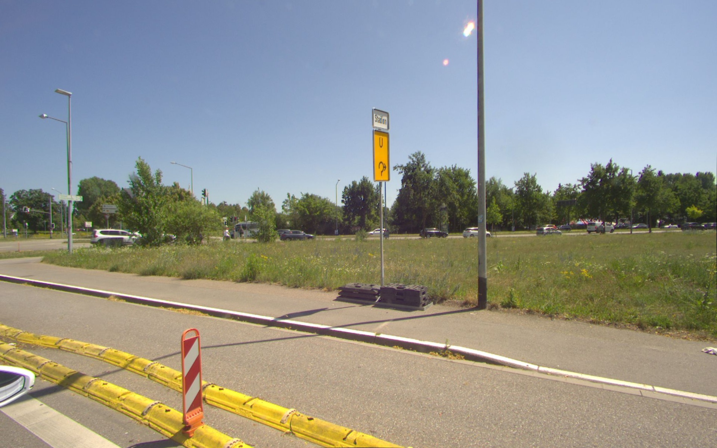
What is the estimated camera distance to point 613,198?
172 feet

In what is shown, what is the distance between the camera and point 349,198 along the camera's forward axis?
70.8 metres

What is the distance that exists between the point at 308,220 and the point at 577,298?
216 ft

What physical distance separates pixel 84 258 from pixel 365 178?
56410mm

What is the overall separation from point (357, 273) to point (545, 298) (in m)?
5.32

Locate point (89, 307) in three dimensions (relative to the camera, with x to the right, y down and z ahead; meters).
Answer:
(-5.58, 1.52, 7.58)

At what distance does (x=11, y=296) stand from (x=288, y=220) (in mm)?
62214

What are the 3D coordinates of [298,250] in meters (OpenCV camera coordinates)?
(-3.70, 1.13, 22.28)

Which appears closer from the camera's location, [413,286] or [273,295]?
[413,286]

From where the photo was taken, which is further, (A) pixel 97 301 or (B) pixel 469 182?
(B) pixel 469 182

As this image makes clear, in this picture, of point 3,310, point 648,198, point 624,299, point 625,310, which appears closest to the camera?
point 625,310

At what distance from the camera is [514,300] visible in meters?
6.48

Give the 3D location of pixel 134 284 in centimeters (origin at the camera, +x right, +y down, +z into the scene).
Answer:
(-604, 139, 985)

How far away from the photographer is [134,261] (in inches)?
520

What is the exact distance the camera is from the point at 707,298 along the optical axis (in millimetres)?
6212

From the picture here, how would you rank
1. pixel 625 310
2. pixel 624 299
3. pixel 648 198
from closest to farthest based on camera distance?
pixel 625 310 < pixel 624 299 < pixel 648 198

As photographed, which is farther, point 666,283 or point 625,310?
point 666,283

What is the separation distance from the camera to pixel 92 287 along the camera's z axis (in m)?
9.60

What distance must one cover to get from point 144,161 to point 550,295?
985 inches

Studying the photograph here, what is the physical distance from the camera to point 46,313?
23.0 feet

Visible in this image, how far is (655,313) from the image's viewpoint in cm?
572

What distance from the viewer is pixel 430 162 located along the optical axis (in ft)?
153

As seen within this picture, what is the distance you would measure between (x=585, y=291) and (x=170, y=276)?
11.0 meters
